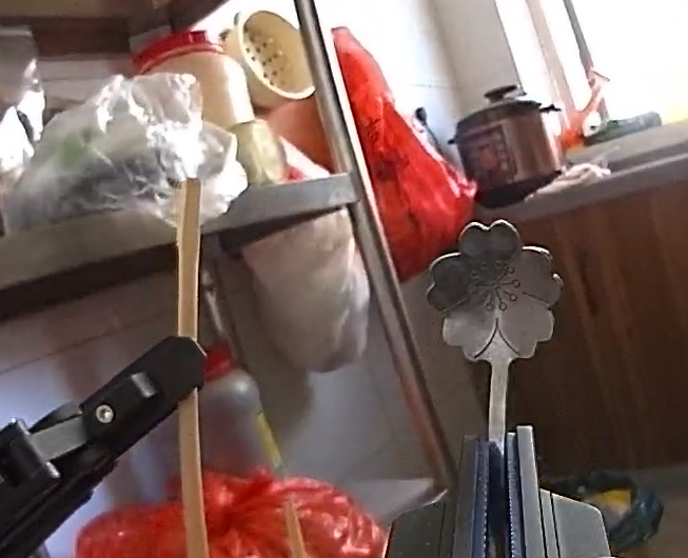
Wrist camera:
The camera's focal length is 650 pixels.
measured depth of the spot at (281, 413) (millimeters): 1134
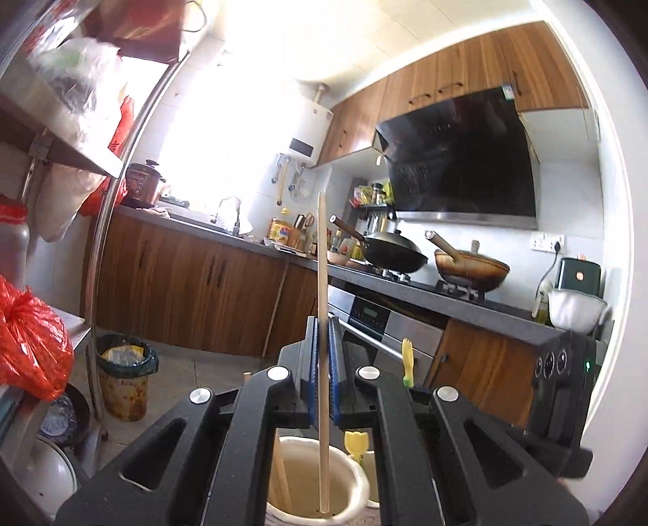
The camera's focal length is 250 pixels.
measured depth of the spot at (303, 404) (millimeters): 70
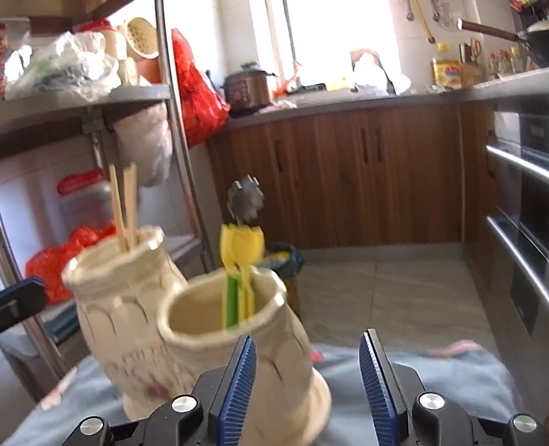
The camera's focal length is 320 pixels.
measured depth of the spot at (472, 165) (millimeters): 1059
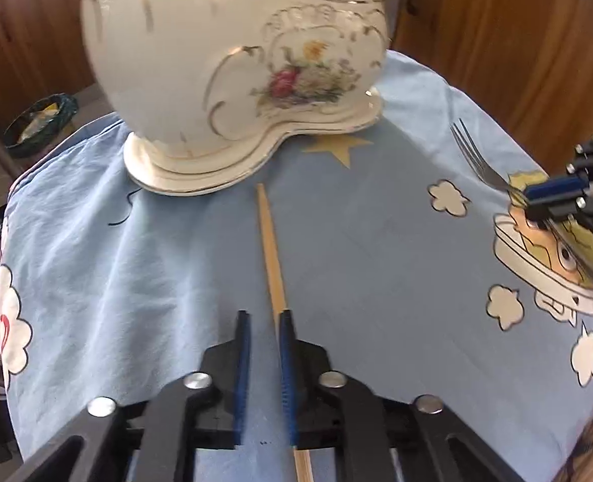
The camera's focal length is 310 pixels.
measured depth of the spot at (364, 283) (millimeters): 154
